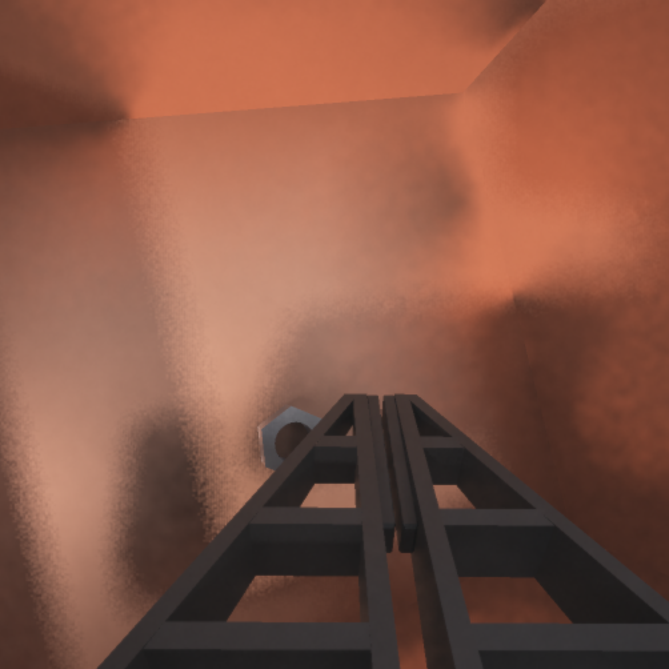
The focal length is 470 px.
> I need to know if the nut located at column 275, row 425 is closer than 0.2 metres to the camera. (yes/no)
yes
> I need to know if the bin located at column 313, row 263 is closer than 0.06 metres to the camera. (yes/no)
no
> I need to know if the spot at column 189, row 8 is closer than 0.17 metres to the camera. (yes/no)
yes
